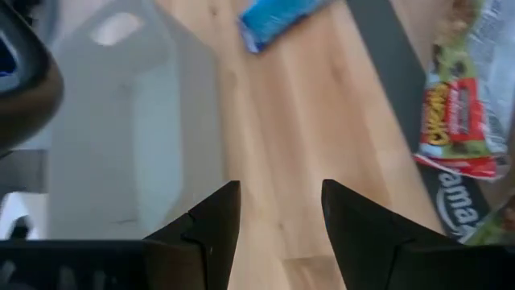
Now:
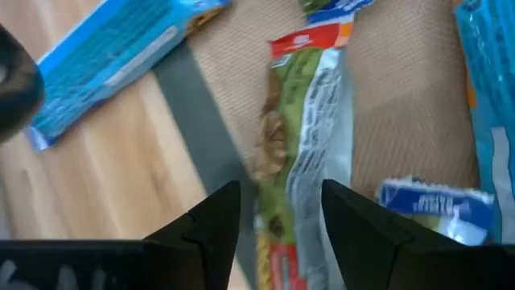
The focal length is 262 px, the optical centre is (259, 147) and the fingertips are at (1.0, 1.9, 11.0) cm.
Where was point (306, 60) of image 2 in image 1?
out of view
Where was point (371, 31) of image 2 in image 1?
out of view
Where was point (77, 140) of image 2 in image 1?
[276, 48]
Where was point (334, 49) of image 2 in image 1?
out of view
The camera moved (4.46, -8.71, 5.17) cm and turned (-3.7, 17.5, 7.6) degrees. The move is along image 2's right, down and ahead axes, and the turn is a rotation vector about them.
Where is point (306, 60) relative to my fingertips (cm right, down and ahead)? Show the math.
In image 1: out of view, so can't triangulate
Estimated depth ≈ 10.5 cm
Right of the camera = (x - centre x) * depth / focal length = (306 - 259) * 10.5 / 262 = 1.9 cm
Down from the camera = (y - centre y) * depth / focal length = (60 - 147) * 10.5 / 262 = -3.5 cm
Offset = (right, down, depth) - fingertips = (1.9, -3.5, 10.5) - (1.0, 1.9, 11.0) = (0.9, -5.4, -0.5) cm
Would the fingertips close on that exact spot? no
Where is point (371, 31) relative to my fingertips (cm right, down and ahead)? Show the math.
In image 1: out of view, so can't triangulate
Estimated depth ≈ 11.4 cm
Right of the camera = (x - centre x) * depth / focal length = (371 - 259) * 11.4 / 262 = 4.9 cm
Down from the camera = (y - centre y) * depth / focal length = (31 - 147) * 11.4 / 262 = -5.0 cm
Offset = (right, down, depth) - fingertips = (4.9, -5.0, 11.4) - (1.0, 1.9, 11.0) = (3.9, -6.9, 0.4) cm
Would the fingertips close on that exact spot? no
